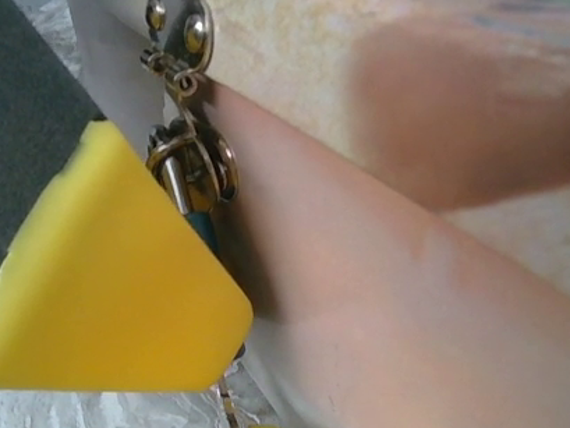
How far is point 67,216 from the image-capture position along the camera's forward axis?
0.192 feet

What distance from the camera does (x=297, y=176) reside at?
0.073 metres

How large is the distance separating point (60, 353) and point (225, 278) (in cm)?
2.4

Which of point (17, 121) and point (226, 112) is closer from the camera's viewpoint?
point (17, 121)

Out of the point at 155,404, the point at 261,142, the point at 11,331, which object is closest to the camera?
the point at 11,331

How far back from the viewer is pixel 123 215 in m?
0.062

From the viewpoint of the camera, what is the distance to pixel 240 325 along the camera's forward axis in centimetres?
7.8

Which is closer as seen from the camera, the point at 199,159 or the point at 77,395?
the point at 199,159

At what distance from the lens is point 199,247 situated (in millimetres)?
70

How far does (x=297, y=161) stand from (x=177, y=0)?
0.100ft

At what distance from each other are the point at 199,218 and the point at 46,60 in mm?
39

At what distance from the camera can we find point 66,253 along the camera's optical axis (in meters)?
0.059

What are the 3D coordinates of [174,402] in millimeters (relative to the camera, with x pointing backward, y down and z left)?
(-189, 68, 40)

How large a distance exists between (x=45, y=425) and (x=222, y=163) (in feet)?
0.535

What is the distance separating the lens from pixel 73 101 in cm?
6.1

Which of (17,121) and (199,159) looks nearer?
(17,121)

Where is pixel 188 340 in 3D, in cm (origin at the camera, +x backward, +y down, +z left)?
(-7.3, 1.7, 1.3)

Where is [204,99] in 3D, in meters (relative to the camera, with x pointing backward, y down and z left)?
(-0.087, -0.018, 0.013)

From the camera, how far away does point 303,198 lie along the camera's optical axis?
0.240ft

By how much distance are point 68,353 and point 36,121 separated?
0.027m

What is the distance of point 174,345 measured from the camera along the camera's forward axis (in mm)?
71

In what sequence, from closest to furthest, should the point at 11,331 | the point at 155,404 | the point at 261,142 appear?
the point at 11,331 → the point at 261,142 → the point at 155,404
